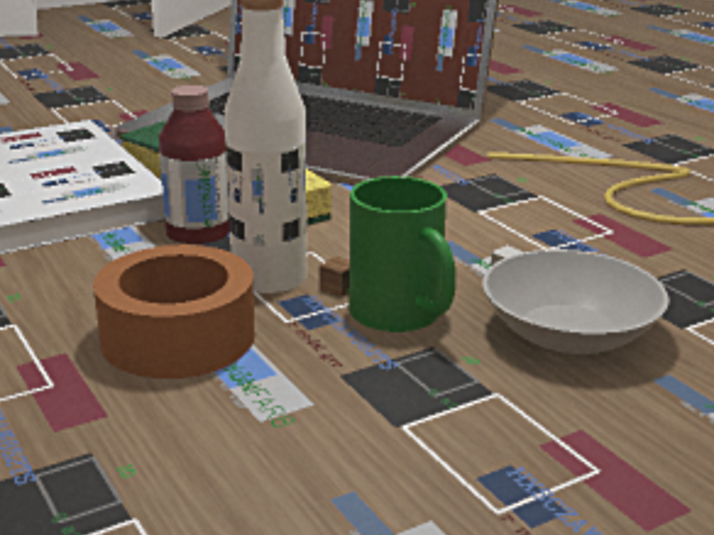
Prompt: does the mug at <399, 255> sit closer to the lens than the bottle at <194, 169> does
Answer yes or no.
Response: Yes.

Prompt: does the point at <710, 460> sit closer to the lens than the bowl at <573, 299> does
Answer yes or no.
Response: Yes.

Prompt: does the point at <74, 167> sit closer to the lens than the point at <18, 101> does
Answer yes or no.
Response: Yes.

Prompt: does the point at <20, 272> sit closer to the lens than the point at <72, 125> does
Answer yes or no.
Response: Yes.

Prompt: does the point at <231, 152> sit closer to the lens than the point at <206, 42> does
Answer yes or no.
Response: Yes.

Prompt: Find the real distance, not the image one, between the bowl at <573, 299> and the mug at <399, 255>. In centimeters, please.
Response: Just about 15.0 cm.

